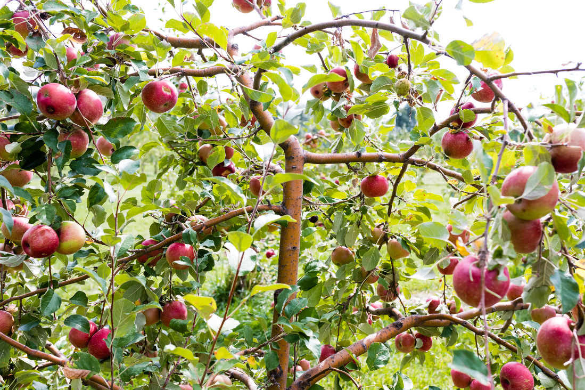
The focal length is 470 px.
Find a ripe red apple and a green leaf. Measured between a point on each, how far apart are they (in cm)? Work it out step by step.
Ripe red apple: pixel (474, 283), depth: about 63.4 cm
Green leaf: pixel (566, 289), depth: about 59.1 cm
Difference across the image: about 9.9 cm
Depth difference = 63.4 - 59.1 = 4.3 cm
Straight-line distance = sqrt(difference across the image^2 + depth difference^2) = sqrt(9.9^2 + 4.3^2) = 10.8 cm
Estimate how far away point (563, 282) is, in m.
0.595
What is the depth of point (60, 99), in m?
0.832
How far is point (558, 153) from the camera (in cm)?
66.6
